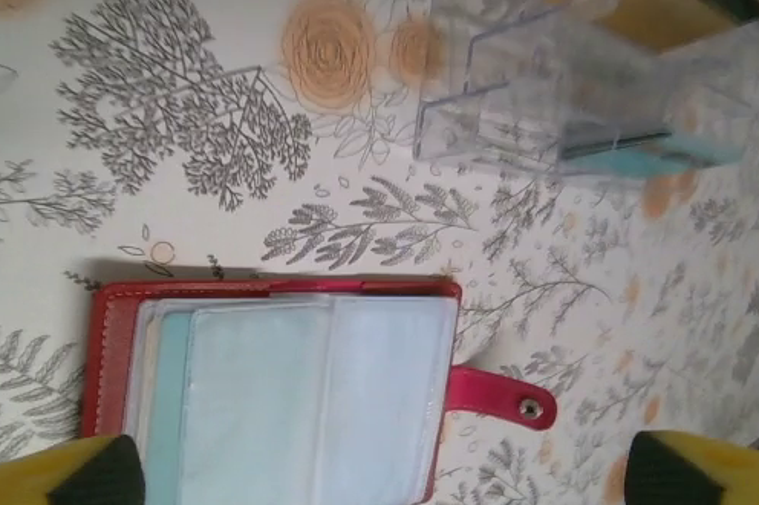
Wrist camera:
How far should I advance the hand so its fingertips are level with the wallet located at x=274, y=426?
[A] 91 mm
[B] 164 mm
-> A
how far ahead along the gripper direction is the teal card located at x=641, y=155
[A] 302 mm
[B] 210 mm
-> B
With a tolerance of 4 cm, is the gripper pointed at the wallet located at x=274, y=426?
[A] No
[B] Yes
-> A
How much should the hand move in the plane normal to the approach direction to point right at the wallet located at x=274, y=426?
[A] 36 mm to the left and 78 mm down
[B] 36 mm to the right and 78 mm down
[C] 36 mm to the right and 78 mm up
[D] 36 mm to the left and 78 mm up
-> A
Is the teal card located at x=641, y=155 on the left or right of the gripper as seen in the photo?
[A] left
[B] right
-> B
